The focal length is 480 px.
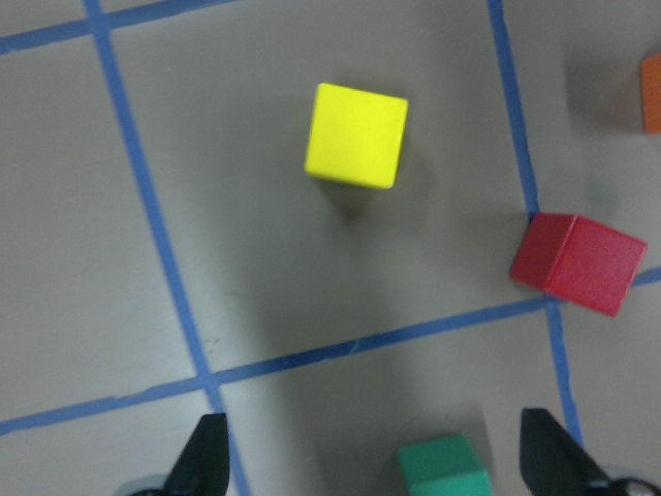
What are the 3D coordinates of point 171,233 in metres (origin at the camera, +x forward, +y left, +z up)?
(0.308, 0.107, 0.009)

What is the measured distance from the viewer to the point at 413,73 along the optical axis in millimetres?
296

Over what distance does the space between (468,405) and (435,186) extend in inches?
6.05

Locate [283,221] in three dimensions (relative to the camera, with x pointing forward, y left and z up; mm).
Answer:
(310, 36, 16)

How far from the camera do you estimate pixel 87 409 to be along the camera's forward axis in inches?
12.85

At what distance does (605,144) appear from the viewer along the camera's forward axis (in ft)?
1.012

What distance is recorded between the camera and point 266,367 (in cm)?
32.7

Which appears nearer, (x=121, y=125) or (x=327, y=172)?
(x=327, y=172)

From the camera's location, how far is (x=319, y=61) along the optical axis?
11.53 inches

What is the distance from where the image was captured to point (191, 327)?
32.0 cm

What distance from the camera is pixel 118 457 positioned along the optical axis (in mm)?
332

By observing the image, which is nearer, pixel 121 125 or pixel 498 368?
pixel 121 125

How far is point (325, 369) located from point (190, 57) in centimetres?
21.7

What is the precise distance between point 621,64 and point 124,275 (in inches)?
13.44

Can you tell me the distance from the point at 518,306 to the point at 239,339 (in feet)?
0.620

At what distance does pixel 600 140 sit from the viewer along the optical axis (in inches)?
12.13

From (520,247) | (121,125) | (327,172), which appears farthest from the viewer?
(520,247)

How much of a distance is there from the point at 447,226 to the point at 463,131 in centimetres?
6.1

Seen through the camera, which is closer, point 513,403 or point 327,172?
point 327,172

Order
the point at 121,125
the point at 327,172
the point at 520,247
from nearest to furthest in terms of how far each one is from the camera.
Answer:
1. the point at 327,172
2. the point at 121,125
3. the point at 520,247

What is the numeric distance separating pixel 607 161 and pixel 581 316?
0.342 ft

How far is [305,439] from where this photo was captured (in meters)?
0.335

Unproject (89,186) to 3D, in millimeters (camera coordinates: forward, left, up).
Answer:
(301, 156, 37)
